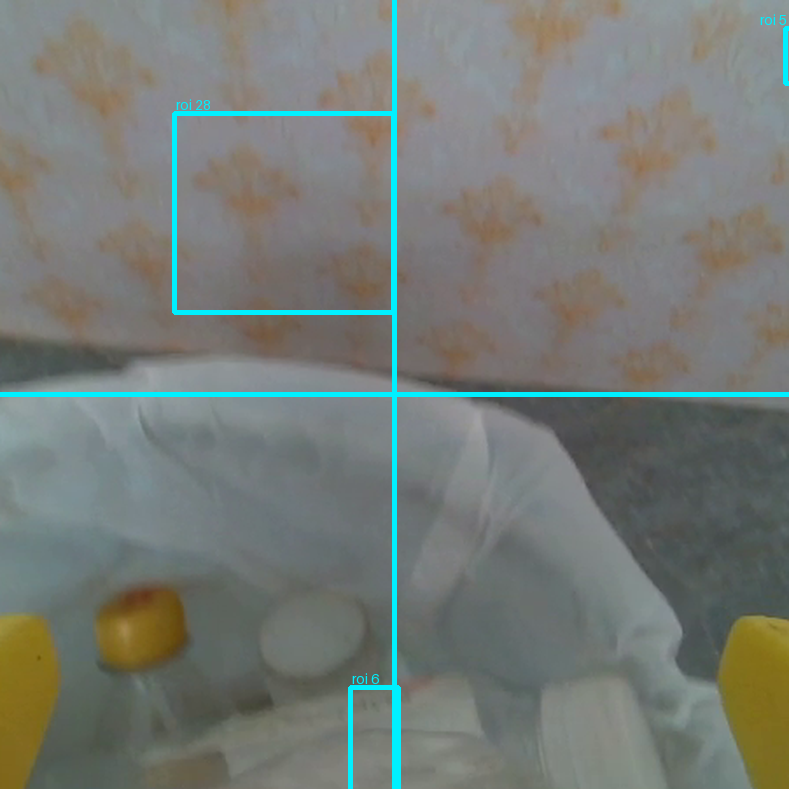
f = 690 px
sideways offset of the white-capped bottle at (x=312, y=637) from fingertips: 1.0 in to the left
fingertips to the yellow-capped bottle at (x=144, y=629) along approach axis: 4.1 in
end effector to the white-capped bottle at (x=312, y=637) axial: 3.9 in
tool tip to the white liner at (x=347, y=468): 3.0 in
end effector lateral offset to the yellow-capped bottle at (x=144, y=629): 3.3 in to the left
